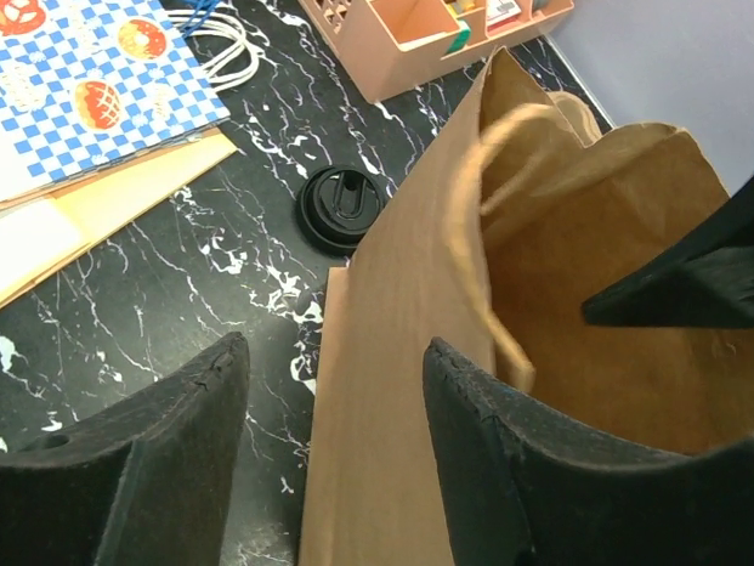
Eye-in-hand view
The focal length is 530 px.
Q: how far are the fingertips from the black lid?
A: The fingertips are 36.9 cm from the black lid.
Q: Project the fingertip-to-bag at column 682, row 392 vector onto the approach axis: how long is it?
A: I'd say 4.7 cm.
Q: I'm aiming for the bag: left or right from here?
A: Right, that's it.
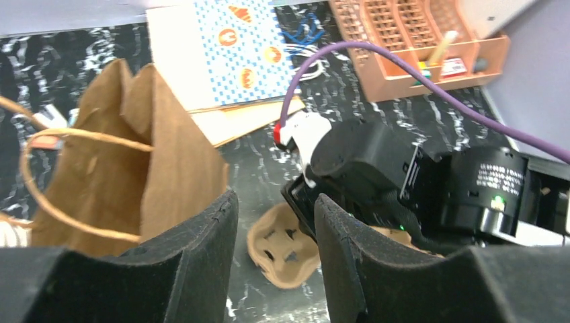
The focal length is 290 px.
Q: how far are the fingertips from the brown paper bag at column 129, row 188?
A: The fingertips are 27.6 cm from the brown paper bag at column 129, row 188.
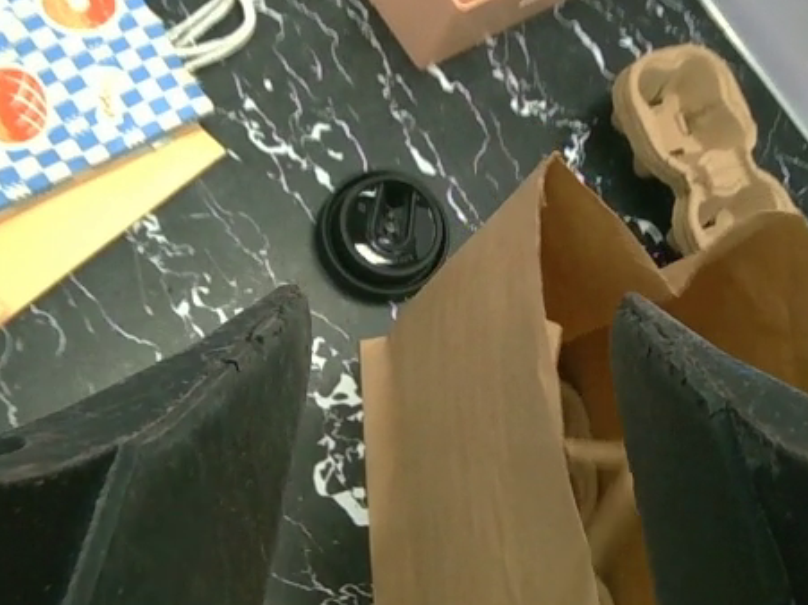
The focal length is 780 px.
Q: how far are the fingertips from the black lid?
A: The fingertips are 37.0 cm from the black lid.
